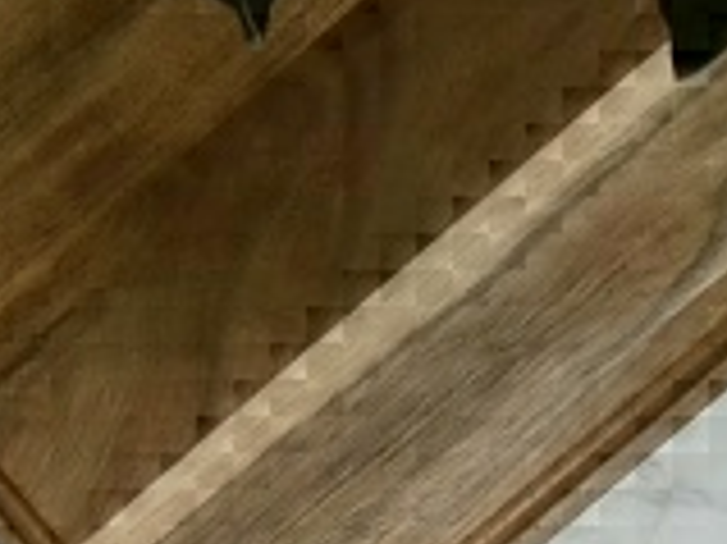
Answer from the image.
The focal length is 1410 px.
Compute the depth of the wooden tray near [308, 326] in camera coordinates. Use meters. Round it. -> 0.44 meters
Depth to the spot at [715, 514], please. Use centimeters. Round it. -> 45 centimeters
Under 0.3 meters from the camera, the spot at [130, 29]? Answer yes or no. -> no
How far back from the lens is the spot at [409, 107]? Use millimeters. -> 449 millimeters
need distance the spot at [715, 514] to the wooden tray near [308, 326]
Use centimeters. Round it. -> 14 centimeters
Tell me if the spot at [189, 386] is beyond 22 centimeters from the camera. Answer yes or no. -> yes
